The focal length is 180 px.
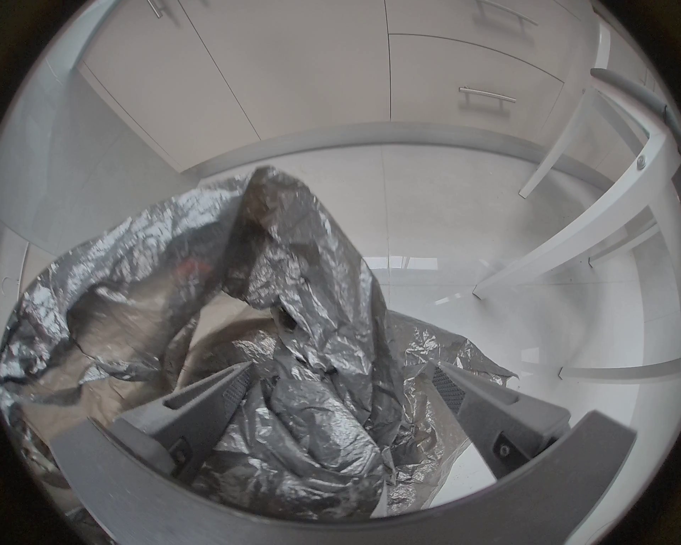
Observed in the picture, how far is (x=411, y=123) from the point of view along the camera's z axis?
0.415 meters

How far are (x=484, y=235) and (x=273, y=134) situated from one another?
0.635m

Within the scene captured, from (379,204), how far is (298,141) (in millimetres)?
361

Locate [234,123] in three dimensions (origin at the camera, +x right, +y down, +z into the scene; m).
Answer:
(-0.299, -0.426, 0.386)

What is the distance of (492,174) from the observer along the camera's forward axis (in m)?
0.415

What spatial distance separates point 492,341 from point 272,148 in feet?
2.744

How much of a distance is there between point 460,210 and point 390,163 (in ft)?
0.784

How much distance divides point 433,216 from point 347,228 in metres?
0.215

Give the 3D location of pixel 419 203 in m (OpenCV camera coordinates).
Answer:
(0.202, -0.173, 0.423)

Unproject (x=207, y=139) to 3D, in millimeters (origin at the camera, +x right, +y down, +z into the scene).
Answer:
(-421, -423, 422)

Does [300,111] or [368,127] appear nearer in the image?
[300,111]

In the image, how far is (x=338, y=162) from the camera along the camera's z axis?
512 mm

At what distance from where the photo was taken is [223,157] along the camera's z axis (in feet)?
1.811

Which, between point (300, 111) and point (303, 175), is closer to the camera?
point (300, 111)

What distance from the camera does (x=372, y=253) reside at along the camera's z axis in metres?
0.404

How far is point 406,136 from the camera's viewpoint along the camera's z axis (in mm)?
471

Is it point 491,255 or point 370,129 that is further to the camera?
point 370,129

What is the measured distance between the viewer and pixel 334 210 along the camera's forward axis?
0.458 m

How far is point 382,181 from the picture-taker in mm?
463

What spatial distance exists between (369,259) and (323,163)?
0.356m

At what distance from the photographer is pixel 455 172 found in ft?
1.431
